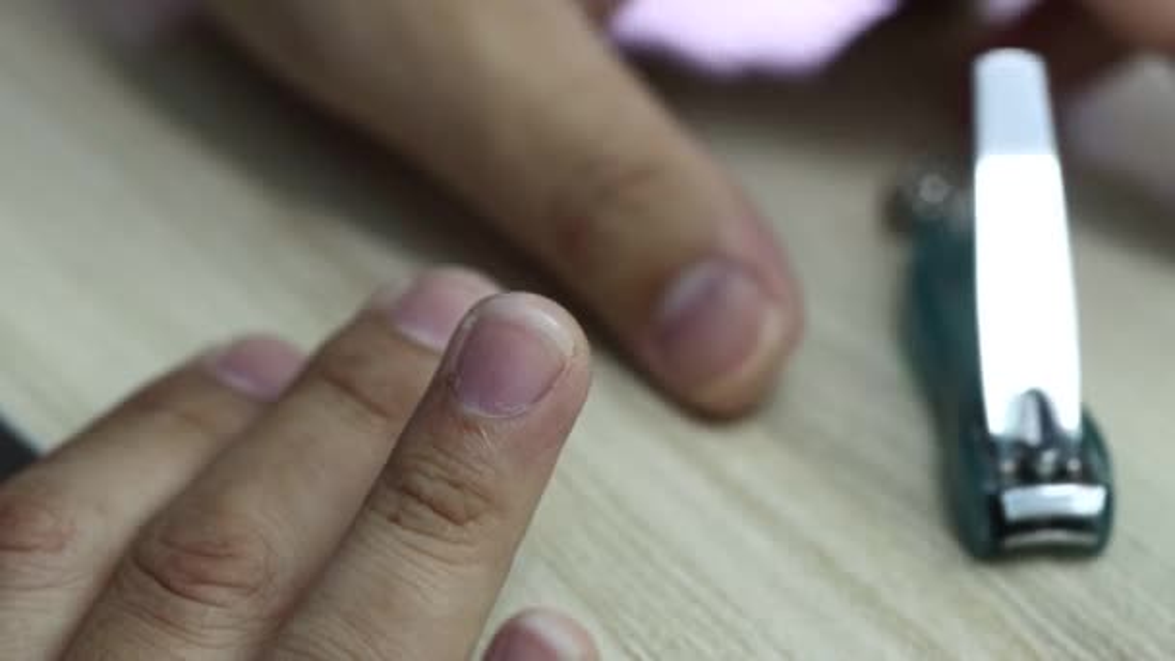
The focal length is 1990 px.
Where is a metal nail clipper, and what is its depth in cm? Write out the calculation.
Location: (1007, 329)
Edge pixels: (980, 58), (1027, 549)
Size in the image = sqrt((1027 - 980)^2 + (549 - 58)^2) = 493 px
Real size: about 5.3 cm
Depth = focal length * real size / size in the image = 1990 * 5.3 / 493 = 21.4 cm
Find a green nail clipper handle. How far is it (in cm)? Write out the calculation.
Location: (953, 395)
Edge pixels: (907, 198), (1061, 553)
Size in the image = sqrt((1061 - 907)^2 + (553 - 198)^2) = 387 px
Real size: about 4.2 cm
Depth = focal length * real size / size in the image = 1990 * 4.2 / 387 = 21.6 cm
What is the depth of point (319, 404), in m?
0.220
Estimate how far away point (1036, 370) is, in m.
0.210
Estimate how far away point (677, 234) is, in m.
0.235
